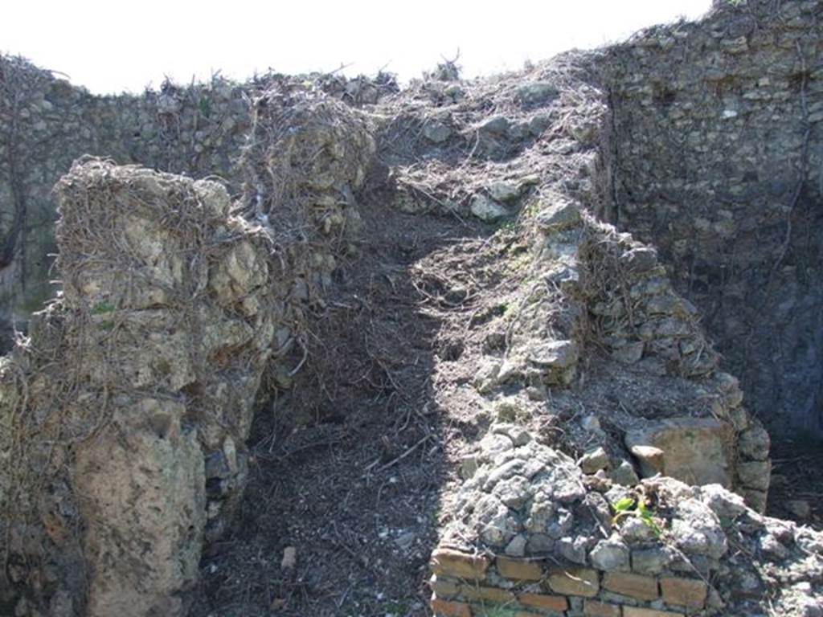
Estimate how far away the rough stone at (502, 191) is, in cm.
612.9
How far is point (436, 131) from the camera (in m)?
7.156
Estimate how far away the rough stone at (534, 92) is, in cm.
728.1
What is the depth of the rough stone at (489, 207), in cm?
610.5
